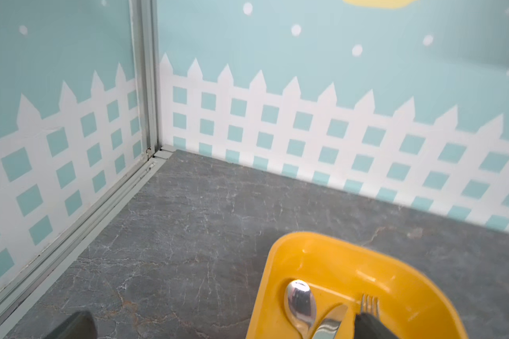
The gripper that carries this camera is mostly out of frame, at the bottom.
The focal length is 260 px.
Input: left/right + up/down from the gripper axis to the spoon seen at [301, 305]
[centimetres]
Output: 8.6 cm right and 14.4 cm down
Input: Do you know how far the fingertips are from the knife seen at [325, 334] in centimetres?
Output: approximately 22.7 cm
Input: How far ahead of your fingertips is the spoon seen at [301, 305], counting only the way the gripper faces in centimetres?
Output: approximately 12.6 cm
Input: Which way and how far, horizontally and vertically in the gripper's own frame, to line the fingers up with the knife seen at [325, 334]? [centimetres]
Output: 10.8 cm right and 16.5 cm down
